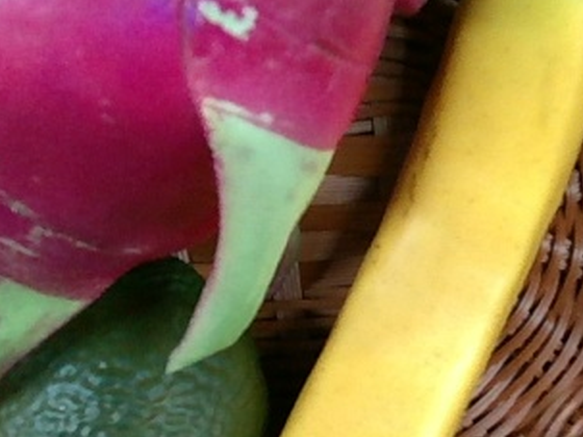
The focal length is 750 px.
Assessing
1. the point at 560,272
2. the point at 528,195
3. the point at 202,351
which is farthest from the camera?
the point at 560,272

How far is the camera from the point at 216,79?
4.18 inches

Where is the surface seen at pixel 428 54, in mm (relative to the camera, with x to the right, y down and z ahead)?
(35, -41, 192)

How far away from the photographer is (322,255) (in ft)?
0.644

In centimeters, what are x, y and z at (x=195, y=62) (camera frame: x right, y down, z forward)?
(-1.2, -2.0, 10.5)

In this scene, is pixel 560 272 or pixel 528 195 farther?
pixel 560 272

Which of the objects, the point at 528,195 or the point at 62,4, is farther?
the point at 528,195

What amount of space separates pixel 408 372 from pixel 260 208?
0.181 feet

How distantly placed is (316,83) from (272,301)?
95 mm

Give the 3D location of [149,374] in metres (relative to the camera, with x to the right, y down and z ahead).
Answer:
(-0.028, 0.031, 0.147)

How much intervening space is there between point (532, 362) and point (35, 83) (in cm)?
14.0

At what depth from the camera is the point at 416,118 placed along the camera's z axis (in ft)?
0.631

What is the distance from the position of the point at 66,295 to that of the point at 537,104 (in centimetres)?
9.4

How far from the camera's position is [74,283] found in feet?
0.447

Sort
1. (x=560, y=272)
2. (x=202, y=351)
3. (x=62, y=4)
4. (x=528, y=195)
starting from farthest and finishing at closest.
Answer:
(x=560, y=272), (x=528, y=195), (x=202, y=351), (x=62, y=4)

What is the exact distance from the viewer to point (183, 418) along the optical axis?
0.483 ft

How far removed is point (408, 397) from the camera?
0.146m

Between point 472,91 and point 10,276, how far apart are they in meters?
0.090

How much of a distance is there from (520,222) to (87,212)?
81mm

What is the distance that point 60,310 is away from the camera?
0.459 feet

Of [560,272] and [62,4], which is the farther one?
[560,272]

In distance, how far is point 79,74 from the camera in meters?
0.106

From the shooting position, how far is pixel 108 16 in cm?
10.2
